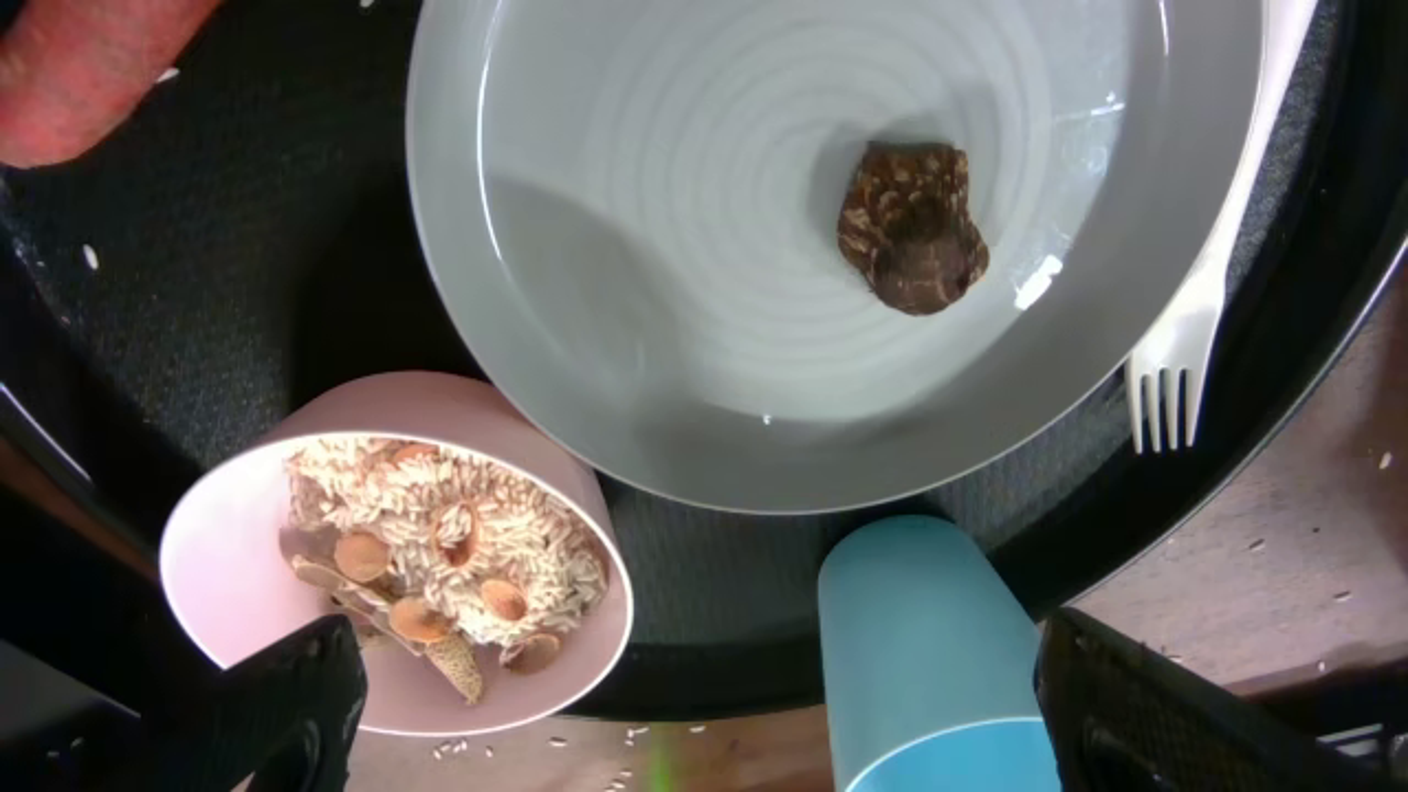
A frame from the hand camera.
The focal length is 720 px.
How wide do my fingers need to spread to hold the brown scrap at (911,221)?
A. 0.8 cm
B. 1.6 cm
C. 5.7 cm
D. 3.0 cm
D.
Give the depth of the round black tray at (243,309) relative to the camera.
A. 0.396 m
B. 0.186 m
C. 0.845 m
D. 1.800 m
B.
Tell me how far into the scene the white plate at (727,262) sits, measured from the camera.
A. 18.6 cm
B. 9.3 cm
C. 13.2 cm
A.
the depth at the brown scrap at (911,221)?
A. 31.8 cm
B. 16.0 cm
B.
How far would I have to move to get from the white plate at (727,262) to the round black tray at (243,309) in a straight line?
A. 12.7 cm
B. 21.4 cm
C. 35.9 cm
A.
